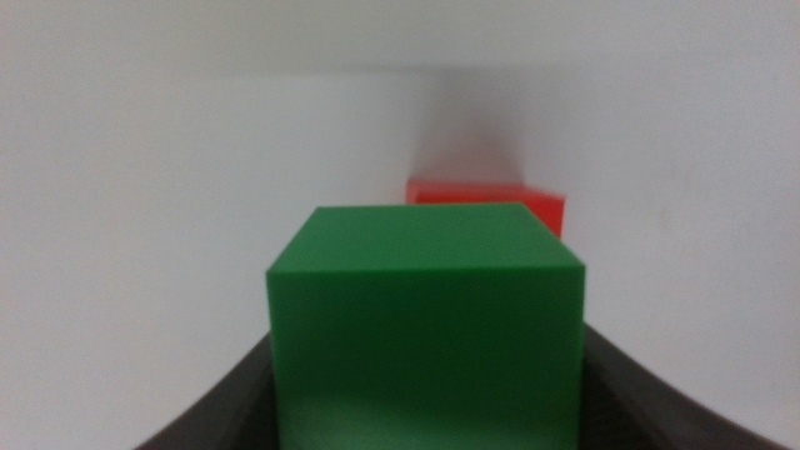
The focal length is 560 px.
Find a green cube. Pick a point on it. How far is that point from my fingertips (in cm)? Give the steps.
Where the fingertips would meet: pixel (423, 363), depth ≈ 11.9 cm
Green cube: pixel (426, 294), depth ≈ 9.8 cm
Ahead = object depth - fingertip depth = 9.8 - 11.9 = -2.1 cm
Right of the fingertips ≈ 0.0 cm
Down from the fingertips ≈ -1.7 cm
Straight-line distance = sqrt(ahead^2 + right^2 + down^2) = sqrt((-2.1)^2 + 0.0^2 + (-1.7)^2) = 2.7 cm
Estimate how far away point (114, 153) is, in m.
0.227
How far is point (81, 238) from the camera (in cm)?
23.2
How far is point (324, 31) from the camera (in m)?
0.223
